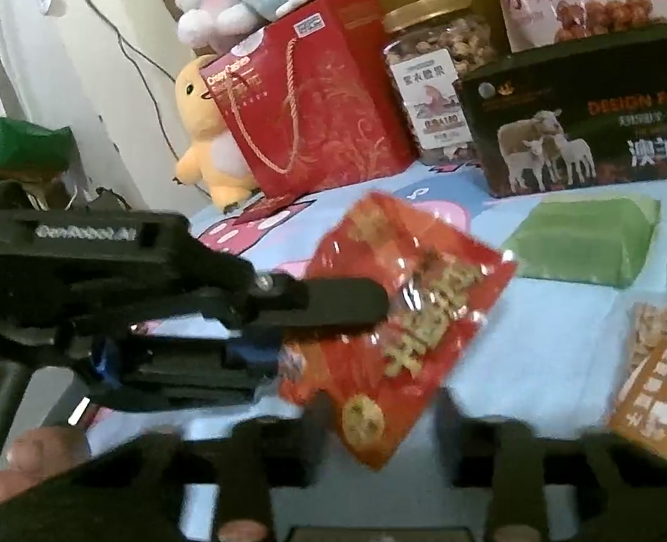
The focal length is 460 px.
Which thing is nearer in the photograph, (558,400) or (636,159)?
(558,400)

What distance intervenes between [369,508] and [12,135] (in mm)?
875

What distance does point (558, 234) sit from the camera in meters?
0.183

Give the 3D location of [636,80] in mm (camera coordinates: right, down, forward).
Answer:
(161, -106, 198)

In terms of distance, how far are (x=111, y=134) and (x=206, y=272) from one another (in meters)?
0.741

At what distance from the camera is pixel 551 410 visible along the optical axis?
0.444 feet

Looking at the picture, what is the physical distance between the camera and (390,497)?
13.9cm

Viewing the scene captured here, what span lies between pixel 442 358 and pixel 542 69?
0.183 metres

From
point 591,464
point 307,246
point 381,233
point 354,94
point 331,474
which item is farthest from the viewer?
point 354,94

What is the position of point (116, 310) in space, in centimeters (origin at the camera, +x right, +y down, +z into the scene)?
(-7.4, 1.3, 14.7)

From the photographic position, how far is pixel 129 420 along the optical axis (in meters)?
0.264

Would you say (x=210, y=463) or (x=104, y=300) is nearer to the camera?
(x=210, y=463)

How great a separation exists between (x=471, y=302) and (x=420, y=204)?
0.198 metres

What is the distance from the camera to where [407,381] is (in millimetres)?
154

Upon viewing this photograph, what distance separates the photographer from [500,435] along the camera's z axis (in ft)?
0.275

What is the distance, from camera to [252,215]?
54.1 cm

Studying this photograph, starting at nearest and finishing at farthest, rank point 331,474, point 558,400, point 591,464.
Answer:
point 591,464 → point 558,400 → point 331,474

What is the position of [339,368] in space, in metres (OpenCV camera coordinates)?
(0.002, 0.034, 0.163)

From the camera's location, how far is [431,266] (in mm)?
167

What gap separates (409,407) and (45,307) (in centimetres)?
13.0

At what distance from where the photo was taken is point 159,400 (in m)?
0.194

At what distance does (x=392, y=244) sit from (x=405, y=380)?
0.052 meters

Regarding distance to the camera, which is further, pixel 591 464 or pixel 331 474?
pixel 331 474
